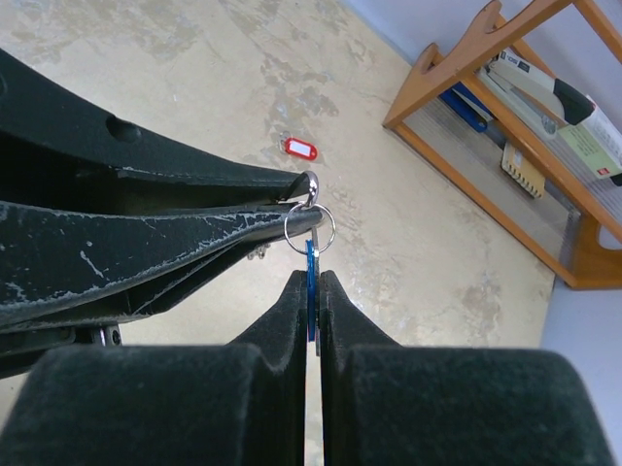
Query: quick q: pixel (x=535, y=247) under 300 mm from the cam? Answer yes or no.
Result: No.
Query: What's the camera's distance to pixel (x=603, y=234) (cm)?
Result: Close to 72.2 cm.
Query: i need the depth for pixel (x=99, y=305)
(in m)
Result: It's about 0.109 m away.
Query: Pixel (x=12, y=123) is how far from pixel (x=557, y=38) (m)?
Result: Best guess: 0.674 m.
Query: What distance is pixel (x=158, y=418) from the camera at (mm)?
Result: It's about 30 mm away.
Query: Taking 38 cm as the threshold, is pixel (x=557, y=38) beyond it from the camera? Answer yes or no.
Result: Yes.
